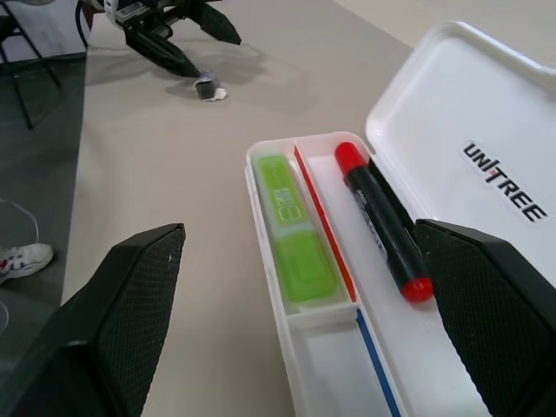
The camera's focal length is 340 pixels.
### How wide does the red marker at (404,260) measure in cm? Round it. Answer in a sentence.
The physical width of the red marker at (404,260) comes out to 2 centimeters.

### Am I right that the green highlighter at (304,268) is wider than 1.2 centimeters?
Yep.

### Calculate the distance from the red marker at (404,260) to the green highlighter at (304,268). [cm] Round it. Answer in a sentence.
The distance of the red marker at (404,260) from the green highlighter at (304,268) is about 5 centimeters.

